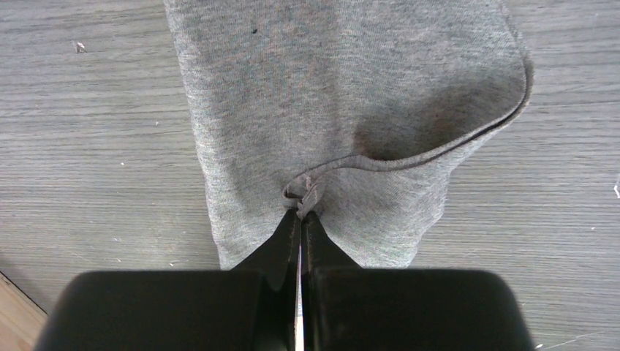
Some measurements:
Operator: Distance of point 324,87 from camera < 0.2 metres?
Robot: yes
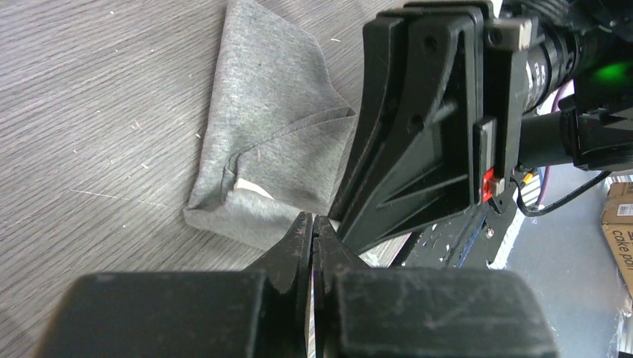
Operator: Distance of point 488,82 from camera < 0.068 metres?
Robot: no
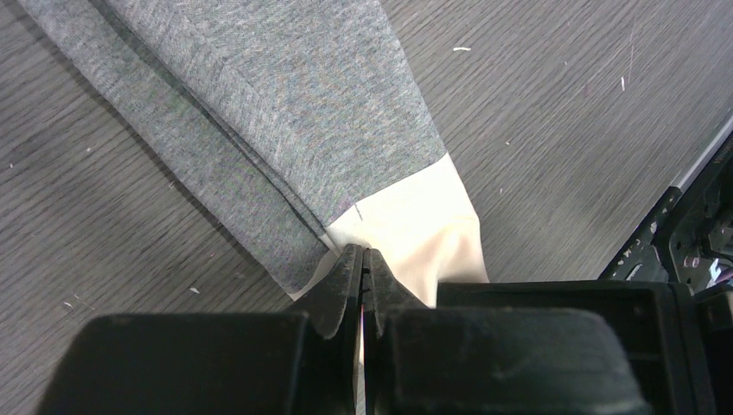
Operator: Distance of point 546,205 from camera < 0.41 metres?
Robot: yes
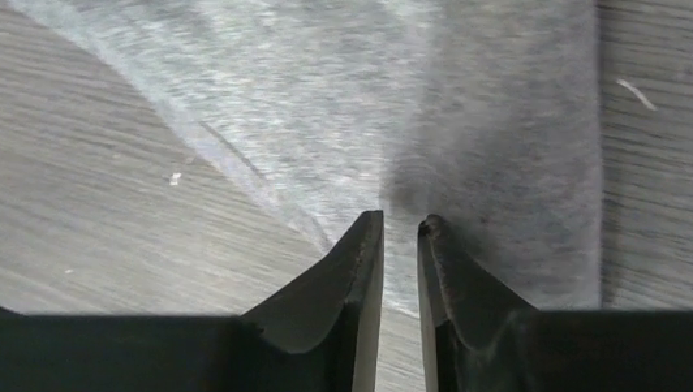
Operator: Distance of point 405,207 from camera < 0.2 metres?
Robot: yes
